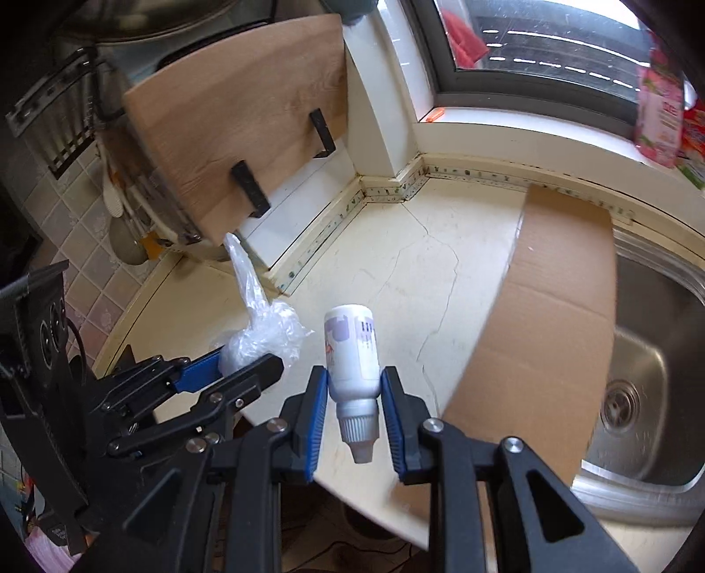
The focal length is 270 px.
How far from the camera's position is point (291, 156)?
0.33 meters

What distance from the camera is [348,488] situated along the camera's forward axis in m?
0.23

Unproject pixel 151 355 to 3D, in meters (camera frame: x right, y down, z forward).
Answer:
(-0.456, 0.120, 0.480)

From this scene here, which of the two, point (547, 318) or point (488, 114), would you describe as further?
point (488, 114)

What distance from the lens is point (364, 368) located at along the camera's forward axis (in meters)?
0.11

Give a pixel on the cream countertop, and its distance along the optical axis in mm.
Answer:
[388, 265], 383 mm

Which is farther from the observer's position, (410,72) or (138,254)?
(138,254)

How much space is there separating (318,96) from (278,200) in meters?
0.17

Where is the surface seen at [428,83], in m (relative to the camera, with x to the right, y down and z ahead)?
(0.155, -0.454, 0.409)

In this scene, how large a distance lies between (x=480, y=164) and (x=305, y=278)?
14.84 inches

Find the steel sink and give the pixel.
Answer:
(652,353)

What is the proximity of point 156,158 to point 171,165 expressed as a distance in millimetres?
18

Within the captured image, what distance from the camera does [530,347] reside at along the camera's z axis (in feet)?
0.78

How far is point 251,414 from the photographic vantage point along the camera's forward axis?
1.028 ft

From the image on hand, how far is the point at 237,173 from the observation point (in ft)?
0.85

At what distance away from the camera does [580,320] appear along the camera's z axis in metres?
0.23

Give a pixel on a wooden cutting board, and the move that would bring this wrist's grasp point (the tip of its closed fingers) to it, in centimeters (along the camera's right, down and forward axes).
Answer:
(247,132), offset (-11.8, -22.5, 11.1)

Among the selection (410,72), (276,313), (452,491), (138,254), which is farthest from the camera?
(138,254)

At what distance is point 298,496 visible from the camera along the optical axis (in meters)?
0.63

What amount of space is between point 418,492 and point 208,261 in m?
0.59

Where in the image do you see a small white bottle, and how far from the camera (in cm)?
[354, 359], 11.1 cm
